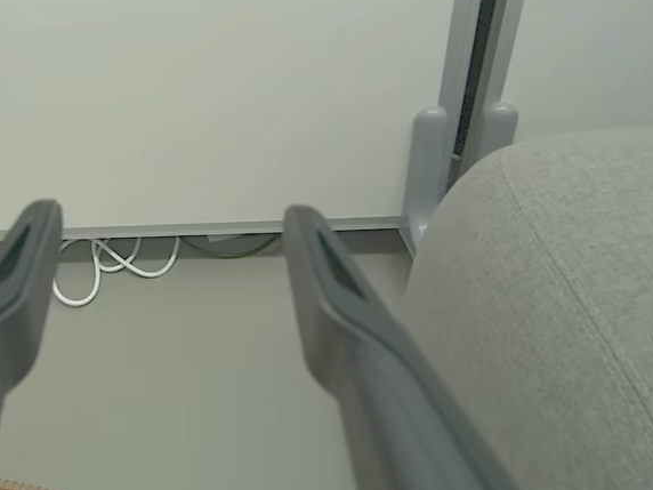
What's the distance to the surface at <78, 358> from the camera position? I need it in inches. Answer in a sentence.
It's 26.8 inches away.
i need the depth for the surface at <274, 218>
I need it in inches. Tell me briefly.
About 31.2 inches.
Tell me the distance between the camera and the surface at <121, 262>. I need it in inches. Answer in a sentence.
That's 32.0 inches.
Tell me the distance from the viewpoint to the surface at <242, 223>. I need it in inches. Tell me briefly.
Maybe 31.2 inches.
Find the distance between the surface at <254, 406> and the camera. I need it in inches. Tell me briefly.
Approximately 25.9 inches.
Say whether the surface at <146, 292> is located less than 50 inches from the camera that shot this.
Yes.
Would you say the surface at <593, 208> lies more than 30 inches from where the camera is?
No.
